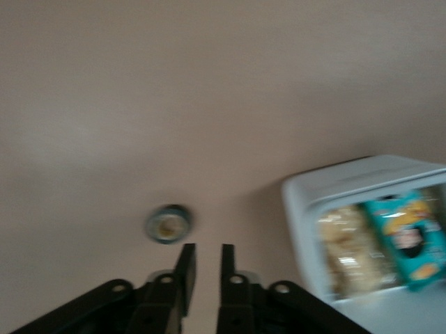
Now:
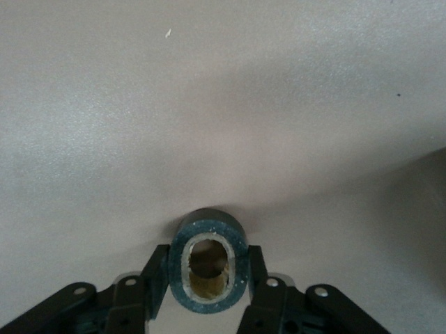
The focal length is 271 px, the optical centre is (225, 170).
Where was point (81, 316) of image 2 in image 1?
on the gripper
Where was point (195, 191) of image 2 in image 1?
[165, 195]
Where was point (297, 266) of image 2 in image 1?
[212, 231]
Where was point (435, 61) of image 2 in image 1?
[269, 142]
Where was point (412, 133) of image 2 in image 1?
[262, 172]
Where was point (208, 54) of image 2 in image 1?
[170, 137]
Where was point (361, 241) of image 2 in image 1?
[242, 221]
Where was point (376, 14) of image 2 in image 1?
[242, 122]
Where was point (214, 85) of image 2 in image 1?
[173, 150]
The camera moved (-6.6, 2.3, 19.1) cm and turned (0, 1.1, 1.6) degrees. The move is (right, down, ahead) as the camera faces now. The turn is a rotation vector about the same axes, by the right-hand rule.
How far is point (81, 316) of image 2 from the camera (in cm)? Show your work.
Same point in image 1: it moves with the camera, so can't triangulate
Depth ≈ 10.3 cm
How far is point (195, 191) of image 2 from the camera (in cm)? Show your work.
Same point in image 1: (165, 195)
Lens distortion: small
Without the rotation = (165, 195) rotated by (0, -1.1, -1.6) degrees = (160, 197)
Parallax in x = 160 - 195 = -35 px
Pixels from centre = 160 - 225 = -65 px
Depth = (focal length * move right - pixels from centre * move ahead) / parallax = (271 * (-6.6) - (-65) * 19.1) / (-35) = (-1788.6 - (-1241.5)) / (-35) = -547.1 / (-35) = 15.6 cm
